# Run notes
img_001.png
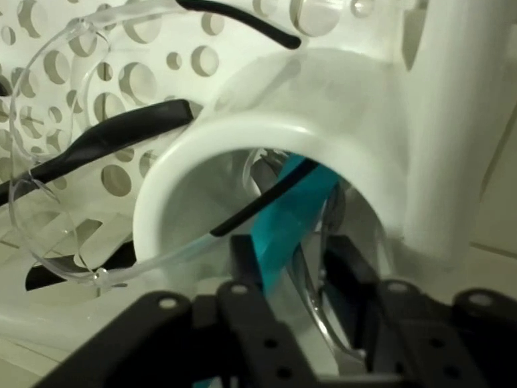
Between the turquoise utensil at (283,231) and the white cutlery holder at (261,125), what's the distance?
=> 56 mm
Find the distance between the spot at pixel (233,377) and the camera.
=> 105 mm
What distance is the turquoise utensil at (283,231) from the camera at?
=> 209 mm
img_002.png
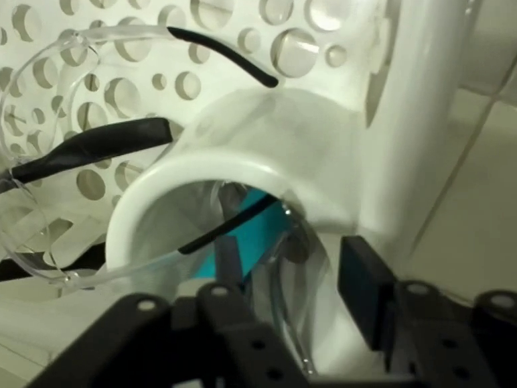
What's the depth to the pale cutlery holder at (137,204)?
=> 206 mm
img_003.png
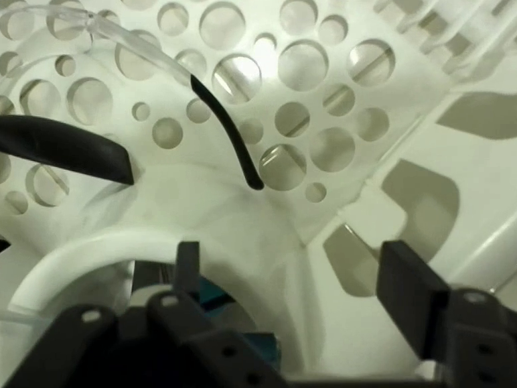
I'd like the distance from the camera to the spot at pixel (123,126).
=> 258 mm
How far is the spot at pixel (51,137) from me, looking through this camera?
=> 218 mm
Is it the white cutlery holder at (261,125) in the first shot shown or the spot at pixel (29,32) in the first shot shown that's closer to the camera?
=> The white cutlery holder at (261,125) in the first shot shown
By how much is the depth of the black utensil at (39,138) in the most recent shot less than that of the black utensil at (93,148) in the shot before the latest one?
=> 49 mm
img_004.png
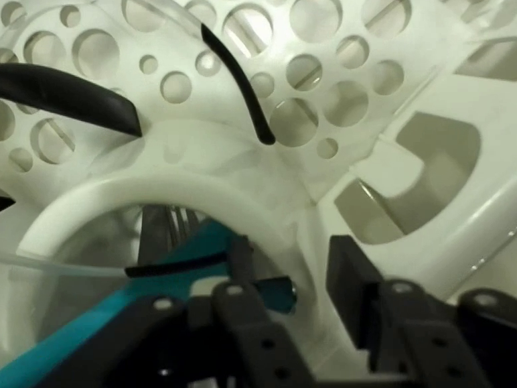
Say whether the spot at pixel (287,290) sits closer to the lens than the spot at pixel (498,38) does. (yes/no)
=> Yes
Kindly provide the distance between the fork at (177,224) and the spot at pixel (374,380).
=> 174 mm
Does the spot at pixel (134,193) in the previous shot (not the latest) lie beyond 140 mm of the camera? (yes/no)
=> Yes
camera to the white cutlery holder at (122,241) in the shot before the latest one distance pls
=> 170 mm
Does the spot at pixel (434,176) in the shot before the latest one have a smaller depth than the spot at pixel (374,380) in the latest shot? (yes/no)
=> No
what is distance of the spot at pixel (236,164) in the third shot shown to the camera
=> 263 mm
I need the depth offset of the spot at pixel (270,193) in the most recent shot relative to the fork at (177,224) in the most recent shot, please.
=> -56 mm
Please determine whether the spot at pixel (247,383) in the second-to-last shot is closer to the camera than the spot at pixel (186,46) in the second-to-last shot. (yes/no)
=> Yes
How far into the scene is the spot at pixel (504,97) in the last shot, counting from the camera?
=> 196 mm
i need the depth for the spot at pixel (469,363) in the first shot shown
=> 96 mm
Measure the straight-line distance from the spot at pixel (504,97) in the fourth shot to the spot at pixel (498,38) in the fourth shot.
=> 50 mm
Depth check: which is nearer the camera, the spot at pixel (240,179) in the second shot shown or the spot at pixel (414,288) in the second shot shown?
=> The spot at pixel (414,288) in the second shot shown
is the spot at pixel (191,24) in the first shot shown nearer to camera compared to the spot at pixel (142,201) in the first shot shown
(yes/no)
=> No
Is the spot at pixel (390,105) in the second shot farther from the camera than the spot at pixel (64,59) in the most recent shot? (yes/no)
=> No
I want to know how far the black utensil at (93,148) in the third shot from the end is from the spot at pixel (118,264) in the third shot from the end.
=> 77 mm
